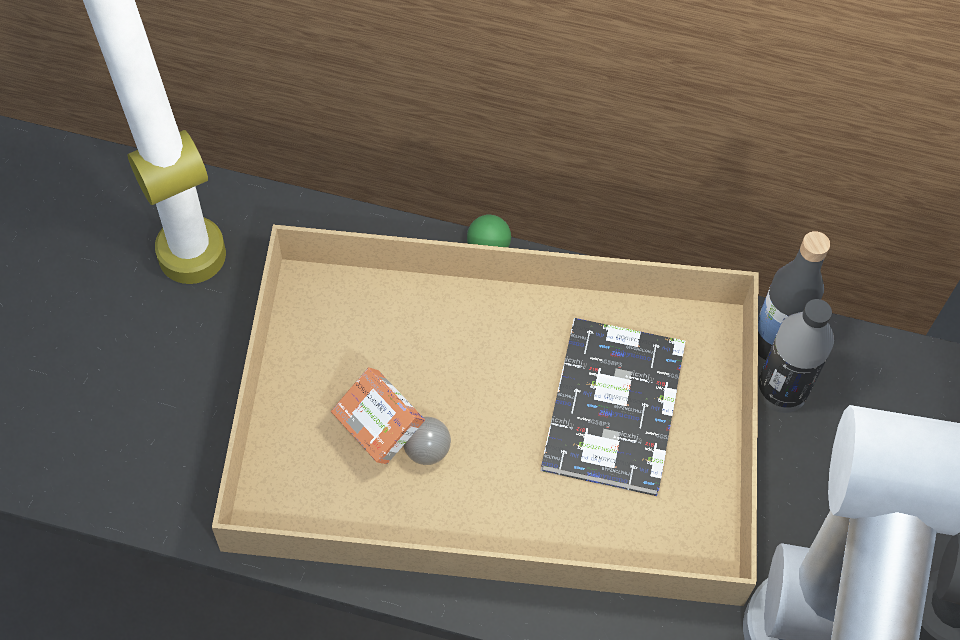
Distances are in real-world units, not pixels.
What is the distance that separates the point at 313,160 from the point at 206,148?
0.675ft

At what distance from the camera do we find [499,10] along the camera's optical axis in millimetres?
2063

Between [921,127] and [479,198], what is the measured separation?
2.507 feet

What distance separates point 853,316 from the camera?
249.4 cm

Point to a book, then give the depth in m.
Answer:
(614, 407), 1.749 m

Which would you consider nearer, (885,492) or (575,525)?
(885,492)

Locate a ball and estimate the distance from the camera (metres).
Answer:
[429, 442], 1.681 metres

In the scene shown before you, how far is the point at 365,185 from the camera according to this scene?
254.2cm

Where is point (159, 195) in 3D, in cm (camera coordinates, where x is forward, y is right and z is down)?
(166.8, -36.7, -14.3)

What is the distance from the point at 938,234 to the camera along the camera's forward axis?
2238 millimetres

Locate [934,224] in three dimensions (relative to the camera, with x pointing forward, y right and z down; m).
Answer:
(2.220, 0.693, -0.146)

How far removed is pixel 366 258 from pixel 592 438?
369 mm

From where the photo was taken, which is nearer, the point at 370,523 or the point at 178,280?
the point at 370,523

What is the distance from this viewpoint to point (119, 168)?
192.4 centimetres

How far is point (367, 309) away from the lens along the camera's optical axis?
1826mm

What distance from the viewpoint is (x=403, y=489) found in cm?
170.9

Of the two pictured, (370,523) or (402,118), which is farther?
(402,118)

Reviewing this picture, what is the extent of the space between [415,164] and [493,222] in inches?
25.31

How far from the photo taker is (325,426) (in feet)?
5.73
